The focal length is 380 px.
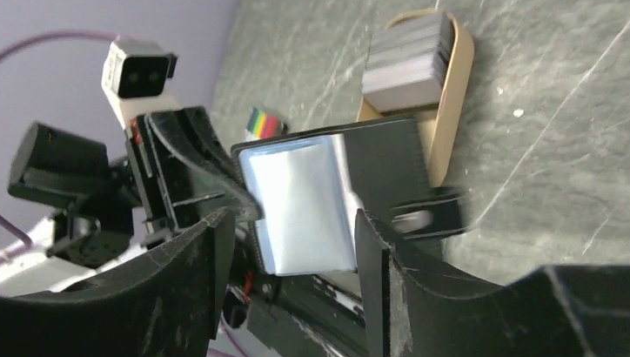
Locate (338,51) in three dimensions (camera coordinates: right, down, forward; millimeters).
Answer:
(33, -177, 525)

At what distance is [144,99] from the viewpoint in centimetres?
31.8

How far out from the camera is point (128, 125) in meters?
0.302

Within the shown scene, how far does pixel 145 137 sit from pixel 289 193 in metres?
0.128

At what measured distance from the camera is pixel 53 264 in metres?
0.384

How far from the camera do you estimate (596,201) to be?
0.284 m

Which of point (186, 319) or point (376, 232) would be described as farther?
point (376, 232)

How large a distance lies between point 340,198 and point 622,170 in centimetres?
20.9

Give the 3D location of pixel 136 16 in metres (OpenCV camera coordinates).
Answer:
(-0.334, -0.303, 0.688)

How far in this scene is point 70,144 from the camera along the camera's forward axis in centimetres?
32.7

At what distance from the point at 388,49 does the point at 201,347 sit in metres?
0.348

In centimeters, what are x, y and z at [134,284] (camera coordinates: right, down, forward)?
(-3.6, 2.1, 7.4)

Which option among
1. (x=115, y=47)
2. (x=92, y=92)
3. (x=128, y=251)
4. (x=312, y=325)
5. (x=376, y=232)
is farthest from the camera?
(x=92, y=92)

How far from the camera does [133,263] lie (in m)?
0.092

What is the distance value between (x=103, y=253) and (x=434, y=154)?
1.135 feet

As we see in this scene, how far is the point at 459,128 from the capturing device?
0.374 m

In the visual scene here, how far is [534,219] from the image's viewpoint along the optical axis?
313 mm

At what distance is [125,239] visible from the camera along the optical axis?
1.252 feet

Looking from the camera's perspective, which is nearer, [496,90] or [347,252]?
[347,252]

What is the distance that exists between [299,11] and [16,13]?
1.466ft

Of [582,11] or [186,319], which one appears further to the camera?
[582,11]

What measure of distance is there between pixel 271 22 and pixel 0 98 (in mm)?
458

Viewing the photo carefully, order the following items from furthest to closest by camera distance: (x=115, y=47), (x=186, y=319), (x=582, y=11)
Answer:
(x=582, y=11)
(x=115, y=47)
(x=186, y=319)
